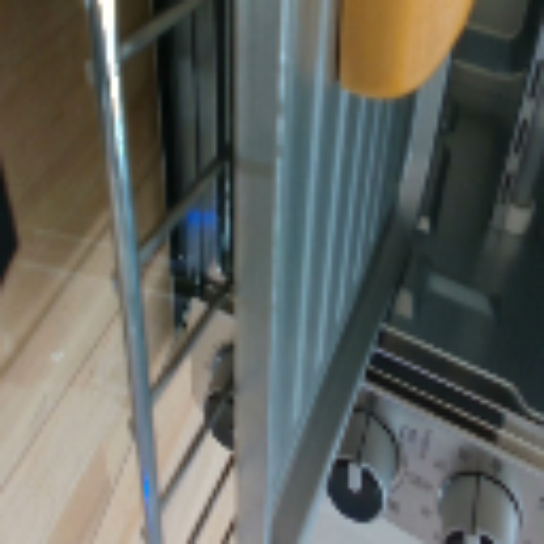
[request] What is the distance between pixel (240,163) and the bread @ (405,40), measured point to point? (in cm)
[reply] 5.3 cm
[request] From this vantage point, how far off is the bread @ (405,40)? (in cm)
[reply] 13.1 cm
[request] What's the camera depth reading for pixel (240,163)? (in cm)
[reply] 10.7 cm
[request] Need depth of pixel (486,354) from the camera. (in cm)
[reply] 26.6 cm
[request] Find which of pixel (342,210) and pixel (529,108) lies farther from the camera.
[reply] pixel (529,108)
